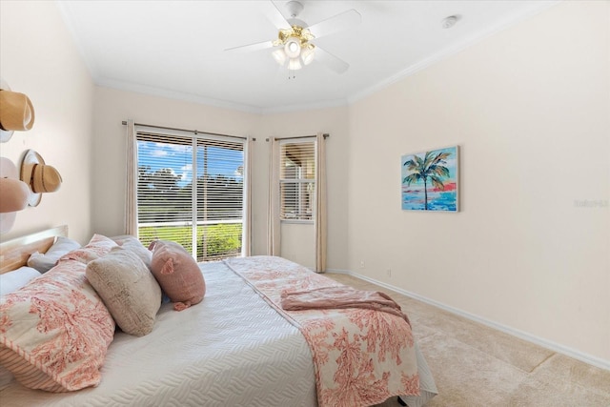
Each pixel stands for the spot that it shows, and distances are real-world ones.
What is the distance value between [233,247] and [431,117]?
3.54 meters

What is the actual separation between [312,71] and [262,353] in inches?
135

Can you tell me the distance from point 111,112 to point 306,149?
2906mm

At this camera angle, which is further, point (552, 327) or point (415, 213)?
point (415, 213)

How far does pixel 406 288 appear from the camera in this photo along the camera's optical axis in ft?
12.2

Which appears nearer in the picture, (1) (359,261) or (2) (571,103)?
(2) (571,103)

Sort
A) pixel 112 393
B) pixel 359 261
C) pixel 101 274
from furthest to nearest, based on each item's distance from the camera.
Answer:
pixel 359 261 → pixel 101 274 → pixel 112 393

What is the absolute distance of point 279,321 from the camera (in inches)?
60.3

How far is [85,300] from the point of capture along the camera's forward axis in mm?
1217

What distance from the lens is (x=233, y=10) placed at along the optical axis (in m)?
2.54

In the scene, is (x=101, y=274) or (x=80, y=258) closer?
(x=101, y=274)

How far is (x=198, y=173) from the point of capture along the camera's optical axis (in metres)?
4.58

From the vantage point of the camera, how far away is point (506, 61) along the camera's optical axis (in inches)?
106

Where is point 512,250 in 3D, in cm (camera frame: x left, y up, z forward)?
(-192, -43, 265)

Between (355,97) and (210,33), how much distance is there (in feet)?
8.01

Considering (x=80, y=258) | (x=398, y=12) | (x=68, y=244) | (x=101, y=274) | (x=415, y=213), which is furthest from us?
(x=415, y=213)

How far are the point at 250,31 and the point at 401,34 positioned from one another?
5.04 ft

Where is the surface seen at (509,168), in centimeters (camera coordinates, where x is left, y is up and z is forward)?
(-190, 33, 267)

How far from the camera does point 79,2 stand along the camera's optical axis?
2.45m

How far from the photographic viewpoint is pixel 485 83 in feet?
9.36

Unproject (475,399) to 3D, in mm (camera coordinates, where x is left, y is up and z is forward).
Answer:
(-1050, -1212, 1767)

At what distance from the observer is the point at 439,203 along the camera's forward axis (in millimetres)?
3260

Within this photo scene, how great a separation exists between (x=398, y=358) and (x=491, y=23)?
10.1 ft
